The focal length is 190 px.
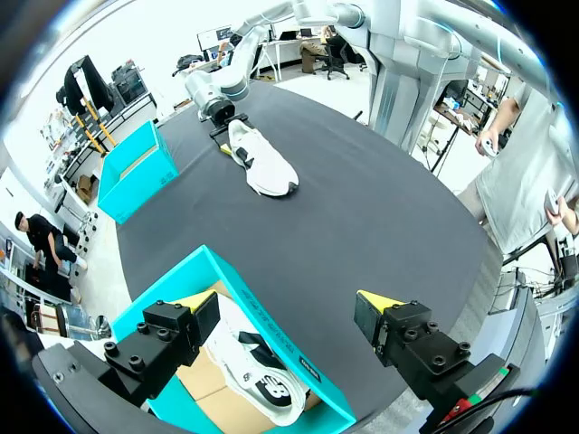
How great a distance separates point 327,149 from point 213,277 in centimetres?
48.6

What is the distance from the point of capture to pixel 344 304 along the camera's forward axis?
1.166 ft

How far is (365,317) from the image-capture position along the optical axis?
86 mm

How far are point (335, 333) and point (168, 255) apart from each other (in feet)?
1.472

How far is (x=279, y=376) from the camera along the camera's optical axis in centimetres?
22.7

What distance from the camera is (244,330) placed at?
291mm

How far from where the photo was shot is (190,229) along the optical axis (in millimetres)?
468

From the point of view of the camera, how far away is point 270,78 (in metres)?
2.736

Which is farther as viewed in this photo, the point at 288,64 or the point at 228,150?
the point at 288,64

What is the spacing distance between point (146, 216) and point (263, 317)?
20.20 inches

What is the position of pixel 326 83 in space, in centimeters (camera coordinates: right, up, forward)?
(61.6, 223.7, 246.1)

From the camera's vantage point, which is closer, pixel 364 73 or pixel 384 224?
pixel 384 224

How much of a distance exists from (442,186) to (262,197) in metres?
0.584

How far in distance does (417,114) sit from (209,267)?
104.5cm

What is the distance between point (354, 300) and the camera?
1.171 ft

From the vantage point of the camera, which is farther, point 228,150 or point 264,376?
point 228,150

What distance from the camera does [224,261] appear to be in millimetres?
355

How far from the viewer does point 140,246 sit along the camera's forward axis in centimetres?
45.5

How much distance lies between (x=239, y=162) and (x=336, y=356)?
1.856 feet

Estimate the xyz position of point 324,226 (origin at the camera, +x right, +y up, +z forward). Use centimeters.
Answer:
(8.5, -1.1, 44.3)

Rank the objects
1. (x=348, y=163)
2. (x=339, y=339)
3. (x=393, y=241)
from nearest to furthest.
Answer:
(x=339, y=339) < (x=393, y=241) < (x=348, y=163)

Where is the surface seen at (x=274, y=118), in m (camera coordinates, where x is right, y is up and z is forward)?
(-0.054, 0.408, 0.680)

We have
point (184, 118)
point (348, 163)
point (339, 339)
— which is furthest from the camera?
point (184, 118)
